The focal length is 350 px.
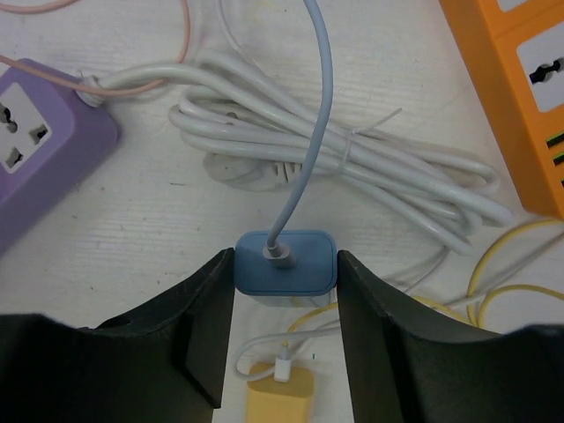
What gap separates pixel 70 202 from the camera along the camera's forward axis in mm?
214

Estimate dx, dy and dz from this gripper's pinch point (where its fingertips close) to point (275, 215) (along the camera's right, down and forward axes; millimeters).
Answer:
(-7, -19, 61)

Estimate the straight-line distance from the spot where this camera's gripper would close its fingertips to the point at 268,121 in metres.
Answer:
0.073

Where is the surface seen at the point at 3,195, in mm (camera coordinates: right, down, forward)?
(-146, -11, 175)

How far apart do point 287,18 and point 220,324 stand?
0.161 metres

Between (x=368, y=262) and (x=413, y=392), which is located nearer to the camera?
(x=413, y=392)

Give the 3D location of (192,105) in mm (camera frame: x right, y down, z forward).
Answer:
(-49, -57, 176)

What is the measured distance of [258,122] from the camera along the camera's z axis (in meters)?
0.181

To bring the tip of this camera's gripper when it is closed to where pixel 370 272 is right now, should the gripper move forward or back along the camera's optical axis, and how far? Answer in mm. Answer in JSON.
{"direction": "back", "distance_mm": 35}

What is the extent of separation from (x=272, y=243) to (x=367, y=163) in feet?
0.238

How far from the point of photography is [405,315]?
78 mm

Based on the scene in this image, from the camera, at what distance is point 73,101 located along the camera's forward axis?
0.173 metres

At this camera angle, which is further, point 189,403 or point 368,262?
point 368,262

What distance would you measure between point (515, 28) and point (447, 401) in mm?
171

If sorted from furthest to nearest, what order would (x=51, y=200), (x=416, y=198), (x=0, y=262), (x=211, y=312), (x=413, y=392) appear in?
(x=0, y=262) > (x=51, y=200) > (x=416, y=198) > (x=211, y=312) > (x=413, y=392)

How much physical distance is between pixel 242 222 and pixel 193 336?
13.3 cm

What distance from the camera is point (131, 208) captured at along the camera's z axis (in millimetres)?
213

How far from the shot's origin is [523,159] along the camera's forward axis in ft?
0.589

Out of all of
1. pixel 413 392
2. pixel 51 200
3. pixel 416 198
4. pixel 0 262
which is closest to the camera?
pixel 413 392

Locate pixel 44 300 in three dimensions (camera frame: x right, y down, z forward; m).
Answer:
(-0.164, 0.056, 0.230)

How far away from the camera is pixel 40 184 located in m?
0.184

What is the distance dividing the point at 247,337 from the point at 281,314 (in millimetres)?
29

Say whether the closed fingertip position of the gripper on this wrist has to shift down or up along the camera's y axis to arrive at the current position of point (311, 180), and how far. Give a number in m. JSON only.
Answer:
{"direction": "up", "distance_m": 0.039}

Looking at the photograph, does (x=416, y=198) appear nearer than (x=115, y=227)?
Yes

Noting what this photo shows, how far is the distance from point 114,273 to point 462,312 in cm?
22.5

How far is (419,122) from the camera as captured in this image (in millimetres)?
194

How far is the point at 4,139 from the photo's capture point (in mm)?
173
